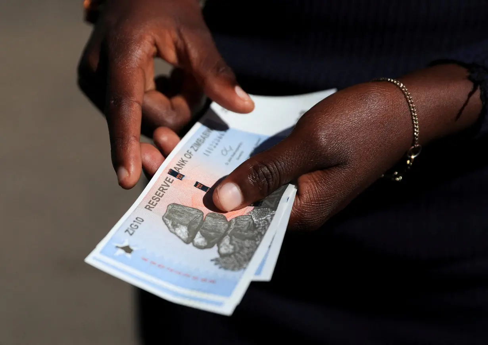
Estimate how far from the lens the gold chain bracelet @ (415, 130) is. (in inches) Estimated at 13.2 inches.
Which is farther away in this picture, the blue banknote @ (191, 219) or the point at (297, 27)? The point at (297, 27), it's more distant.
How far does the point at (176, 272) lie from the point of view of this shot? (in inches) The camera is 11.2 inches from the point at (176, 272).
